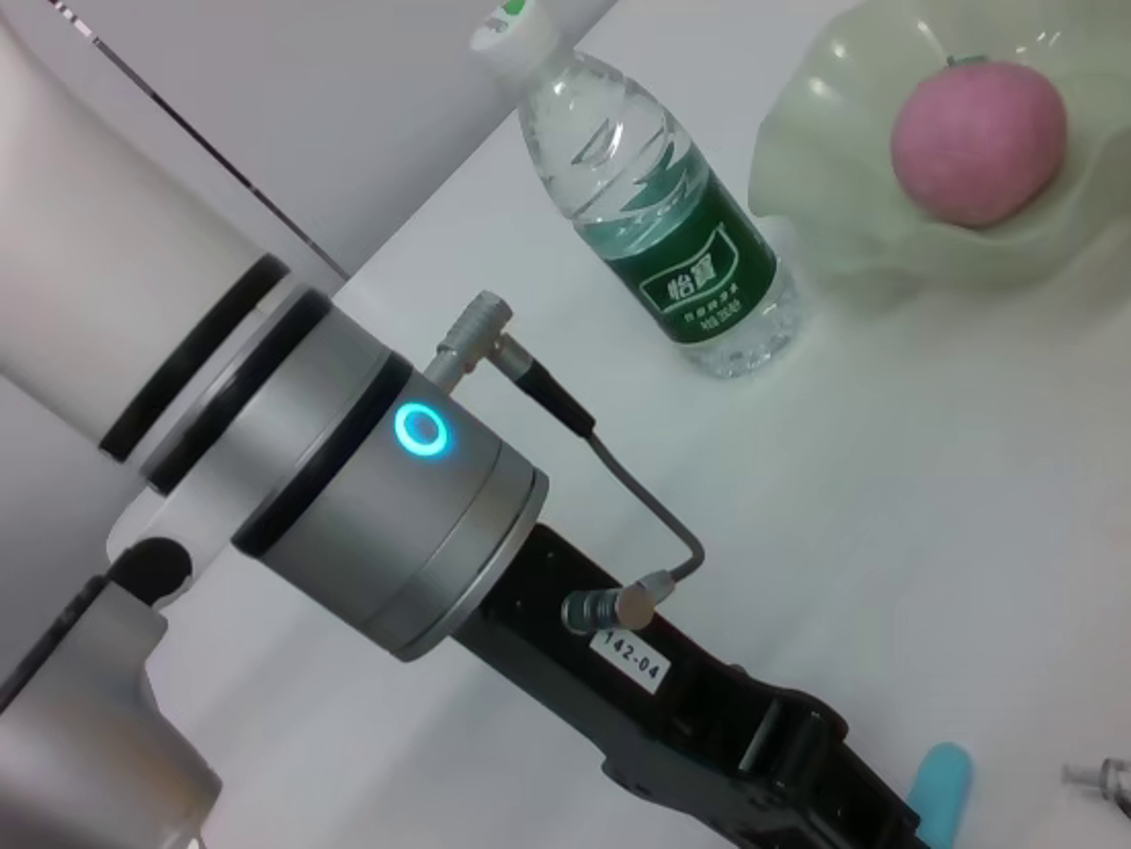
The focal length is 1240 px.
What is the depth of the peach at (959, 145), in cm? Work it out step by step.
Actual size: about 6.7 cm
Endpoints: (890, 145), (1066, 145)
Size in pixels = 1066 - 890 = 176 px
Distance = focal length * actual size / size in pixels = 1240 * 6.7 / 176 = 47.2 cm
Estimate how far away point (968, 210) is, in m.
0.490
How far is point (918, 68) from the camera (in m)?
0.574
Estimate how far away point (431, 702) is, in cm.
53.1
